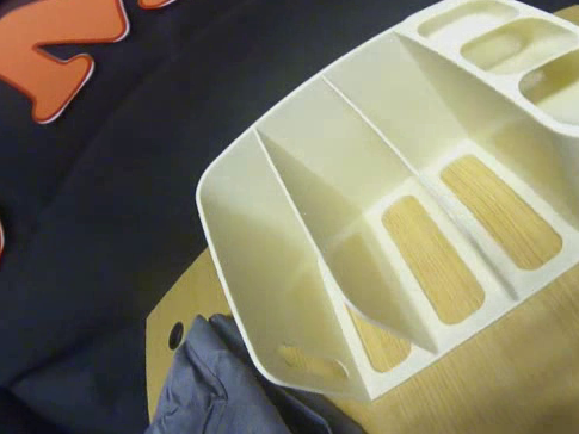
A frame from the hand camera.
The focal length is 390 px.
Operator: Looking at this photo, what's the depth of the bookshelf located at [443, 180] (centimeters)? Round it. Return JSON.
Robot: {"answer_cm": 40}
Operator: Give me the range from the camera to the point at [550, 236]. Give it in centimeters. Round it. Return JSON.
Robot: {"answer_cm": 27}
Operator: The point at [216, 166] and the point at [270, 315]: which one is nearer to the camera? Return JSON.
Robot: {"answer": "point at [270, 315]"}
